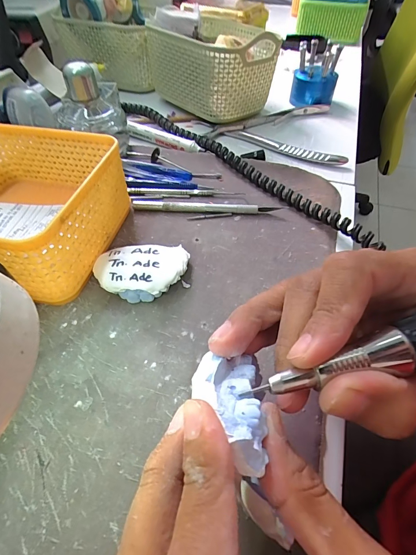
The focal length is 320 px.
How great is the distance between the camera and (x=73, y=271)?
0.222 meters

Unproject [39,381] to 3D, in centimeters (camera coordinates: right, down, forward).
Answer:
(-10.3, 6.3, 19.6)

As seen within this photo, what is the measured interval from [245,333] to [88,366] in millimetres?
120

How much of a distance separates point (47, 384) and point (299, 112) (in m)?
0.425

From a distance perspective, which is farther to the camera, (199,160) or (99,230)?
(199,160)

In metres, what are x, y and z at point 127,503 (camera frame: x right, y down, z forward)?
(-0.039, 0.111, 0.157)

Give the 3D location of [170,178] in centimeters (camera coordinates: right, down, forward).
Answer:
(-3.8, -9.8, 31.8)

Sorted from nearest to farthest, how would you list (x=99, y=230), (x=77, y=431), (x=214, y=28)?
(x=77, y=431)
(x=99, y=230)
(x=214, y=28)

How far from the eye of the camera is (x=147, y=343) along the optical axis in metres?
0.213

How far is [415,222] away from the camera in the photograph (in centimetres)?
142.1

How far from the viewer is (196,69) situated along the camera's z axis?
0.365 m

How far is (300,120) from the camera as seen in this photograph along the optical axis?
42.2 cm

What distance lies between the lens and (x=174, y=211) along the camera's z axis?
11.72 inches

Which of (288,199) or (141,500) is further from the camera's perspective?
(288,199)

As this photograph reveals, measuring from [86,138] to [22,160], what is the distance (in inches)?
3.08

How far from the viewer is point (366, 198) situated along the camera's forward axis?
1445mm

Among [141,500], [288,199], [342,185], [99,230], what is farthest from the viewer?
[342,185]

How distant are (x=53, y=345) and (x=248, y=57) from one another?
1.364ft

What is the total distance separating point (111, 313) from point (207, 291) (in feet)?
0.232

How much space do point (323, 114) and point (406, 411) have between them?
424mm

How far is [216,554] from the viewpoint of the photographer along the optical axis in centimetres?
7.4

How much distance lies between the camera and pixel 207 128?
412 mm
